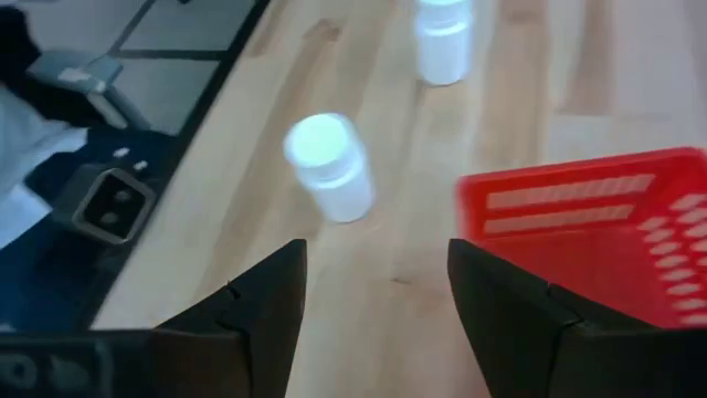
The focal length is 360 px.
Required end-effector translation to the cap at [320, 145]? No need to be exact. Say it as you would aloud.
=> twenty-seven millimetres to the left, fourteen millimetres up, ninety-four millimetres forward
